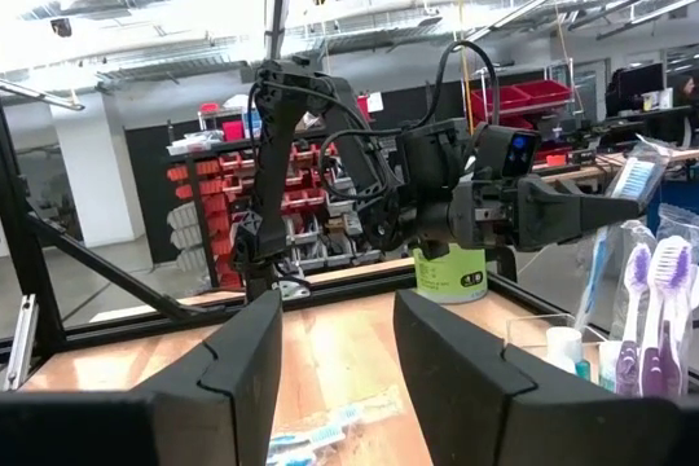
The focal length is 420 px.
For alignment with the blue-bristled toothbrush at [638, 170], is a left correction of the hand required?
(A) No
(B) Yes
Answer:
A
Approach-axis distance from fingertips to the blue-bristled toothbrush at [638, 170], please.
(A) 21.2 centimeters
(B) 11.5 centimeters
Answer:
A
